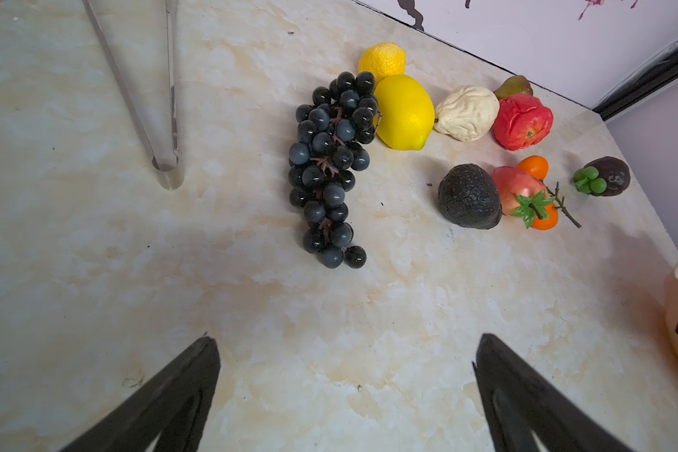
In which direction, rightward or leftward from the camera, would a sideways sweep of the green calyx at [532, 208] bring it into contact with the lemon at [406, 105]?
=> leftward
To slide the green calyx at [532, 208] toward the lemon at [406, 105], which way do I push it, right or left, from the camera's view?
=> left
To centre the avocado at [467, 195] by extending the frame, which side should I extend, right or left?
=> right
